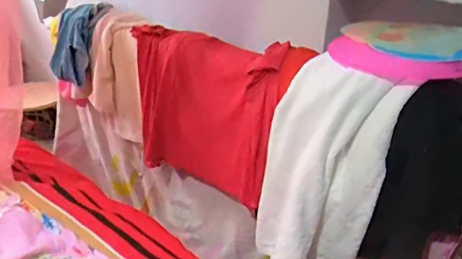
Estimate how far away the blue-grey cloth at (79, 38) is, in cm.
119.6
